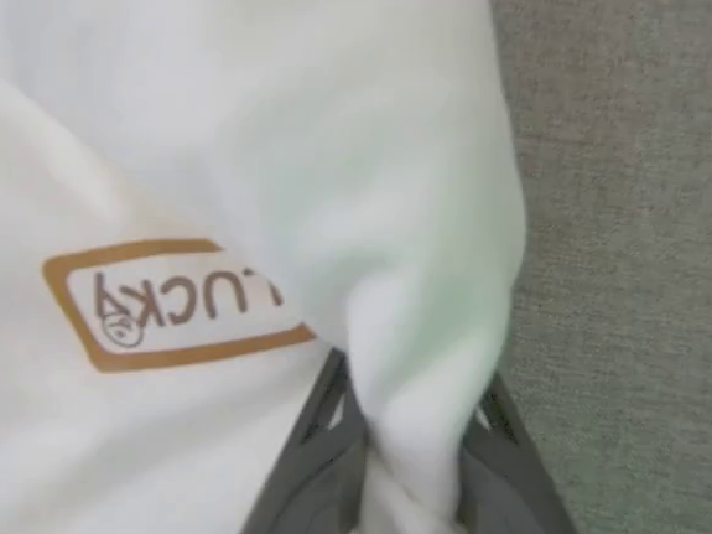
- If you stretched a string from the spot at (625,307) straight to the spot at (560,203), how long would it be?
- 26 millimeters
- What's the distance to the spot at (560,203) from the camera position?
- 129 millimeters
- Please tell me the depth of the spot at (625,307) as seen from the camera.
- 126 millimeters
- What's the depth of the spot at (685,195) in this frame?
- 126 millimeters
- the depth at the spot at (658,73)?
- 130 millimeters
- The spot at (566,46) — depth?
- 133 millimeters
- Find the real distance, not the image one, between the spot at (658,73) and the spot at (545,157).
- 32 millimeters
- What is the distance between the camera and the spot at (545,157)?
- 130 millimeters
